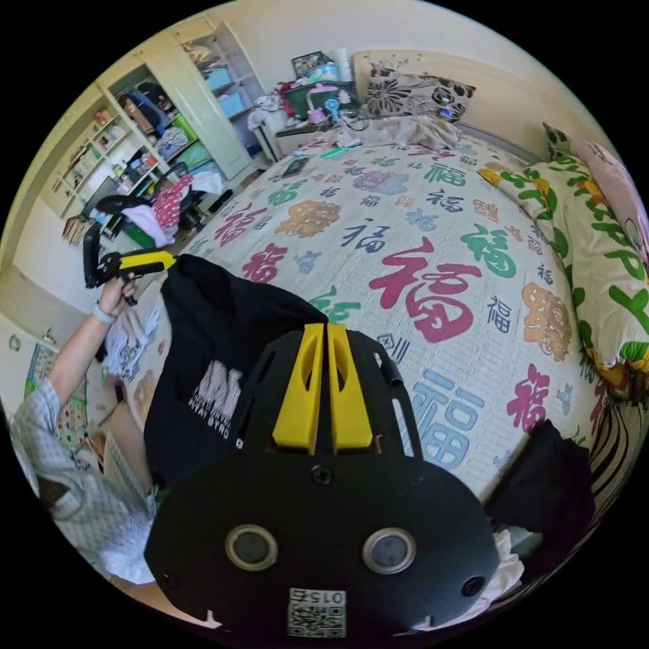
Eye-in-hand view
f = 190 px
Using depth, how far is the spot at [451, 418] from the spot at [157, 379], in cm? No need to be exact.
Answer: 68 cm
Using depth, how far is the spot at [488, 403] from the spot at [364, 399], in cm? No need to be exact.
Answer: 28 cm
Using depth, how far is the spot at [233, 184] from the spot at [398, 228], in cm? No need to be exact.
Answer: 205 cm
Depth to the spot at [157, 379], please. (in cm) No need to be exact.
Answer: 40 cm
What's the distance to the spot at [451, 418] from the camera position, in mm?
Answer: 221 mm
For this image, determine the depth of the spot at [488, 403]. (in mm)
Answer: 212 mm
